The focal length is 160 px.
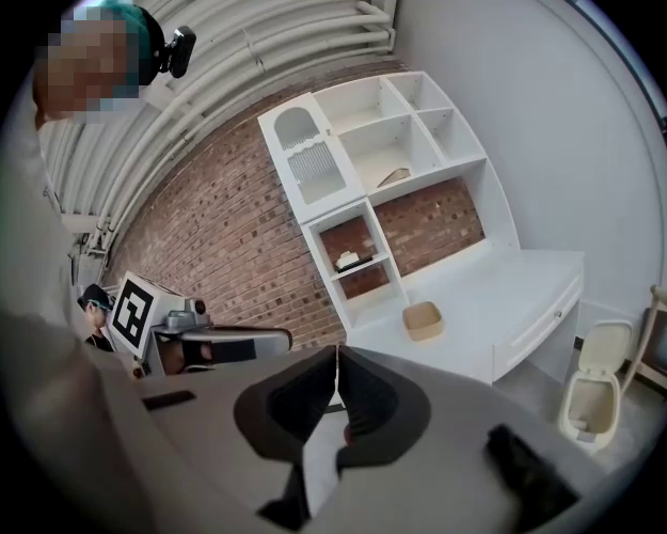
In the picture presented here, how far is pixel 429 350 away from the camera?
1.221 feet

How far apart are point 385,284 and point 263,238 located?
31.92 inches

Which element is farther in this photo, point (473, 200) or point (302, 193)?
point (473, 200)

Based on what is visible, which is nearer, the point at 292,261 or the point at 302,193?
the point at 302,193

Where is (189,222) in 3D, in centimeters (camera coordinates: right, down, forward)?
(-118.4, -36.1, 103.5)

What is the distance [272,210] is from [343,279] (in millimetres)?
627

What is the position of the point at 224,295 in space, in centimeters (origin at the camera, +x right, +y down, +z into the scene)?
(-80.3, 20.9, 104.7)

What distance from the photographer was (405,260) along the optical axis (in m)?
0.921

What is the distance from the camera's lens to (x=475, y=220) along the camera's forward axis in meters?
0.854

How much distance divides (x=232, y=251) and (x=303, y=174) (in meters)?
0.763

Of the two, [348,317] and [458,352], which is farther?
[348,317]

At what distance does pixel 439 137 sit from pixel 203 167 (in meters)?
1.775

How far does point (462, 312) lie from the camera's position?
0.444m

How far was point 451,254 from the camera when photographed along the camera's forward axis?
35.03 inches

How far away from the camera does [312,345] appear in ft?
3.347

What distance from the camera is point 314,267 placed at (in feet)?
3.214

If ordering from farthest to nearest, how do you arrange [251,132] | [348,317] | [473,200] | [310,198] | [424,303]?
[251,132] → [473,200] → [348,317] → [310,198] → [424,303]

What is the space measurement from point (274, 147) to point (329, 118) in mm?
491

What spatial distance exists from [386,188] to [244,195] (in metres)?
0.928

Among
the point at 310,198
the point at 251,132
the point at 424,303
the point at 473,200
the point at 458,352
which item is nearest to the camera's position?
the point at 458,352

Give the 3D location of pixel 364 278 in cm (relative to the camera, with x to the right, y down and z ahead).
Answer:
(18.6, 6.8, 95.3)

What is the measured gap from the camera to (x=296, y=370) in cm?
6.9

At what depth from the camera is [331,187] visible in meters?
0.606
